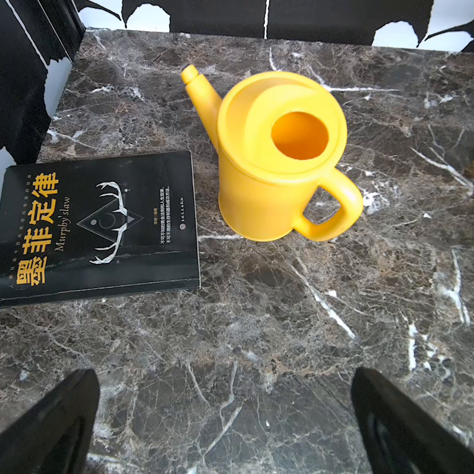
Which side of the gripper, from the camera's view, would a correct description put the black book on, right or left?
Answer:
left
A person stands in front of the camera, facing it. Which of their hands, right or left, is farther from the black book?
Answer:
left
